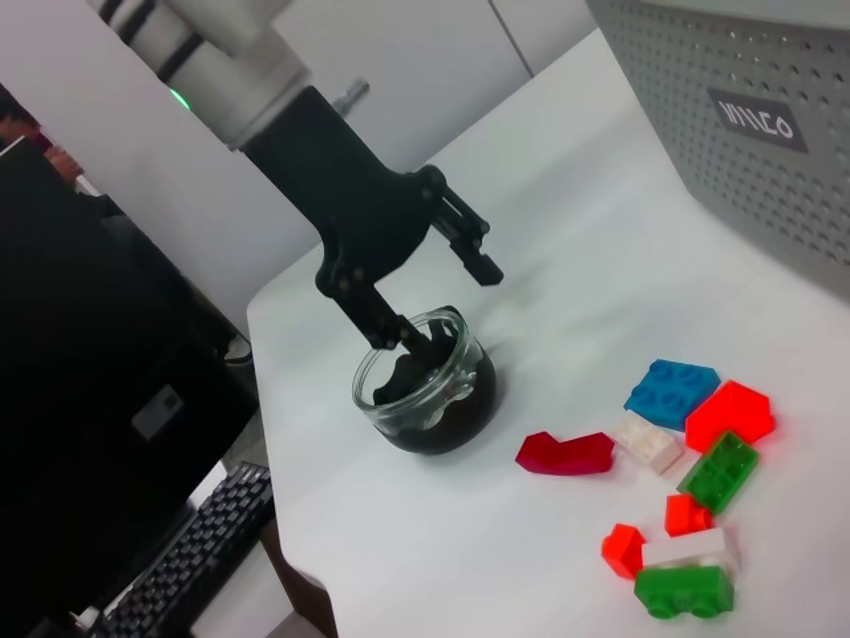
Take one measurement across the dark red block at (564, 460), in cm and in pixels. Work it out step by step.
Physical span ≈ 1.6 cm
Opposite edges: (564, 475), (565, 442)
Span in the image = √((565 - 564)² + (475 - 442)²) = 33 px
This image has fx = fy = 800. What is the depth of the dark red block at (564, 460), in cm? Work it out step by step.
Depth = focal length × physical span / span in the image = 800 × 1.6 / 33 = 38.8 cm
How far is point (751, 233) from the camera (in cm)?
40.9
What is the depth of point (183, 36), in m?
0.346
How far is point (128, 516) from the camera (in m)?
0.782
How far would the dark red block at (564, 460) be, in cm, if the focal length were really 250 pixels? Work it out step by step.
Depth = focal length × physical span / span in the image = 250 × 1.6 / 33 = 12.1 cm
